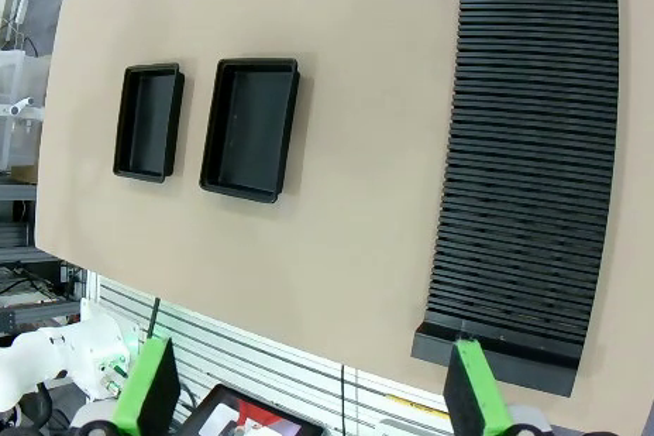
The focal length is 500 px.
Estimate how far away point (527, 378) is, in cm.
45.2
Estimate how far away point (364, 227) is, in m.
0.607
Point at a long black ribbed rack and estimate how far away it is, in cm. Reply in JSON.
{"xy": [534, 110], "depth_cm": 47.1}
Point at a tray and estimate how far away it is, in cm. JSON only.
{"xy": [253, 106], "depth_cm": 70.1}
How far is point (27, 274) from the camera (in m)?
2.389
